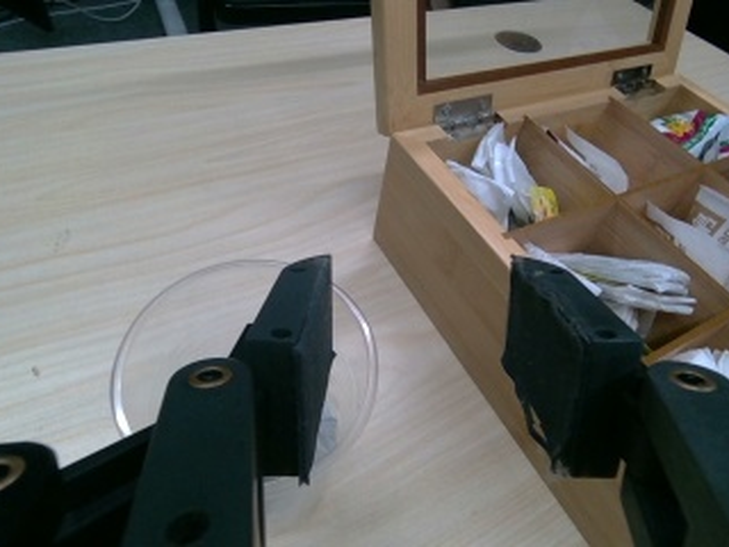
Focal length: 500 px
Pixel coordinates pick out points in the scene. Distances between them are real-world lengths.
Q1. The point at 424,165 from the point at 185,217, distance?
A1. 15.2 centimetres

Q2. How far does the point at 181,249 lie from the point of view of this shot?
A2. 28.3 centimetres

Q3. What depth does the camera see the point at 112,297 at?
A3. 25.7 centimetres

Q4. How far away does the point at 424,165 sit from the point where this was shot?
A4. 23.2 centimetres

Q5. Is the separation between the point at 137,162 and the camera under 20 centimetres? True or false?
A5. false

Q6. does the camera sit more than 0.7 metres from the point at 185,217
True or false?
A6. false

